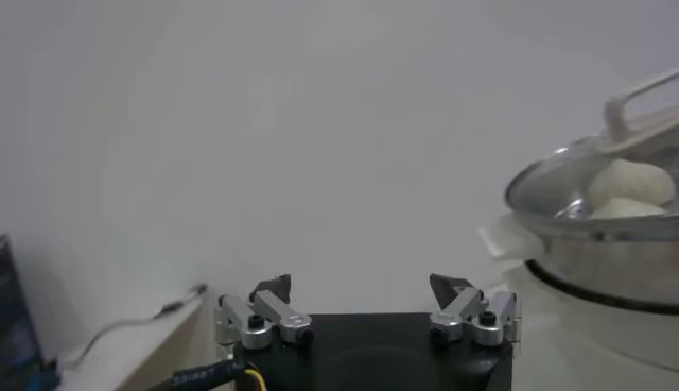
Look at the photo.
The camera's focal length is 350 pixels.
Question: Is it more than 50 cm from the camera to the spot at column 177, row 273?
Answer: yes

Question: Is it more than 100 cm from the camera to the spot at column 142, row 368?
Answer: no

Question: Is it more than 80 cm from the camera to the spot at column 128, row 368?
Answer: no

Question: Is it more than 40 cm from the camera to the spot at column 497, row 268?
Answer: yes

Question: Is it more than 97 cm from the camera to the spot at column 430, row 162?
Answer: no

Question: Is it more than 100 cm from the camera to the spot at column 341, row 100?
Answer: no

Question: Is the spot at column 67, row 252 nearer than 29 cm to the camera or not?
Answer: no

